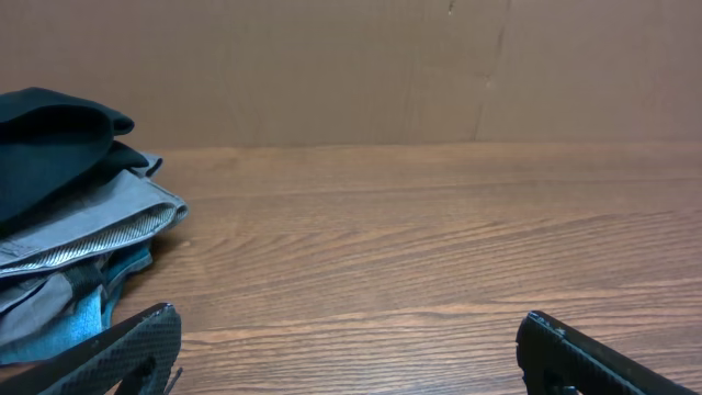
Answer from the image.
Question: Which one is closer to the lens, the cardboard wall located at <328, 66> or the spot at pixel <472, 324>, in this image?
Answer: spot at pixel <472, 324>

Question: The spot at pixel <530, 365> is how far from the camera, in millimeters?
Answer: 90

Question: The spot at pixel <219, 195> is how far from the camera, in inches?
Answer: 18.4

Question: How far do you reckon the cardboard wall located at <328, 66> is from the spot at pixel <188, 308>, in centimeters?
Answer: 40.1

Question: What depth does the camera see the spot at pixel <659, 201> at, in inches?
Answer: 20.3

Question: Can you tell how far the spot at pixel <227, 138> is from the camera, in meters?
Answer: 0.585

